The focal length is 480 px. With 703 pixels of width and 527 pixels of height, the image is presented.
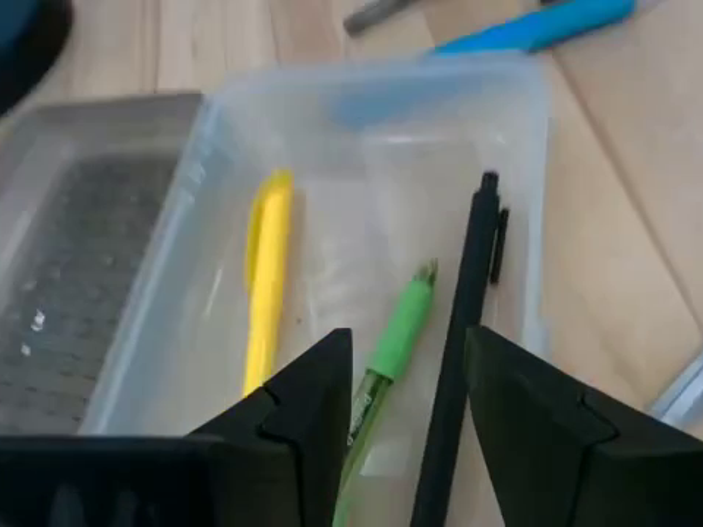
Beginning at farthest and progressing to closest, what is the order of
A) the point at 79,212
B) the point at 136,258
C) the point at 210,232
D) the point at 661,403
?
1. the point at 79,212
2. the point at 136,258
3. the point at 210,232
4. the point at 661,403

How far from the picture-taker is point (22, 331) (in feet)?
0.763

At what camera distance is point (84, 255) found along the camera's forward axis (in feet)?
0.787

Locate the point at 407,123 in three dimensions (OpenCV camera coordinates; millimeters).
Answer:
(24, -58, 197)

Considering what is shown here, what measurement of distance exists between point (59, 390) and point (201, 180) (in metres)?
0.113

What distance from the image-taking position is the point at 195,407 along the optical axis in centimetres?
17.9

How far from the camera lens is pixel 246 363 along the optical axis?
173 millimetres

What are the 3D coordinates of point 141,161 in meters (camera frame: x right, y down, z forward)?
(-0.112, -0.054, 0.256)

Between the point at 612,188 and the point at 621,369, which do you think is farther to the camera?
the point at 612,188

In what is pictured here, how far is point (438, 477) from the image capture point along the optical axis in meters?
0.140

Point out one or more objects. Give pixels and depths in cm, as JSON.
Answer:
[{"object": "black pen", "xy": [467, 314], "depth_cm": 15.7}, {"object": "green pen", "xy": [402, 333], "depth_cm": 15.8}, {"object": "yellow pen", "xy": [270, 278], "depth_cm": 18.2}]

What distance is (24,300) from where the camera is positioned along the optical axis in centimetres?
24.1

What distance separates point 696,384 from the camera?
134 millimetres

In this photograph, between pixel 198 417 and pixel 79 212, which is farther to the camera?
pixel 79 212

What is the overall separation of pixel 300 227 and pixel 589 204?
4.45 inches

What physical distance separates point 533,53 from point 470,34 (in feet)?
0.094

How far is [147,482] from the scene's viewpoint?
0.035 metres

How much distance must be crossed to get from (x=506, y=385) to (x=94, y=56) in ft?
1.187
